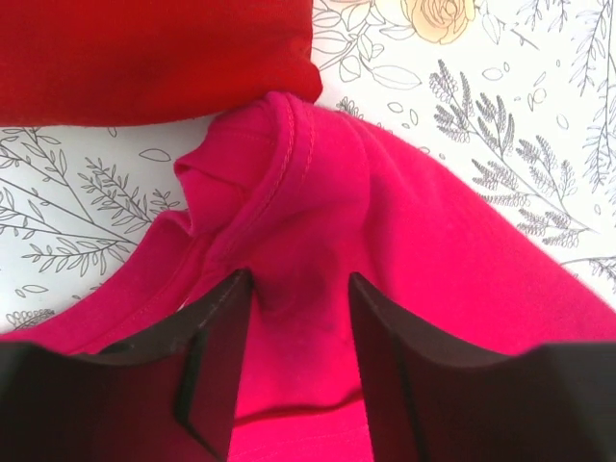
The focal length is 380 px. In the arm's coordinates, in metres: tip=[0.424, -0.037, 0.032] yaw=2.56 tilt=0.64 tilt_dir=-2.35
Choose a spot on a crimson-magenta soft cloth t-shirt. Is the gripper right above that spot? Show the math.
Crimson-magenta soft cloth t-shirt: pixel (304, 196)
Where the gripper would land: (296, 280)
Offset right in the image ≈ -0.001 m
Offset up in the image ≈ 0.036 m
Image right, in the arm's axes = (cos(yaw), sin(yaw)) = (cos(2.56), sin(2.56)) = (-0.836, 0.549)
Image up, in the arm's axes = (-sin(yaw), cos(yaw)) = (-0.549, -0.836)
Move = offset right · image right + offset up · image up = -0.001 · (-0.836, 0.549) + 0.036 · (-0.549, -0.836) = (-0.019, -0.031) m
Goal = tip + move = (0.424, -0.037) + (-0.019, -0.031) = (0.405, -0.068) m
Distance to move = √((-0.019)² + (-0.031)²) = 0.036 m
Lined up (within 0.02 m)? 0.036 ≥ 0.02, so no
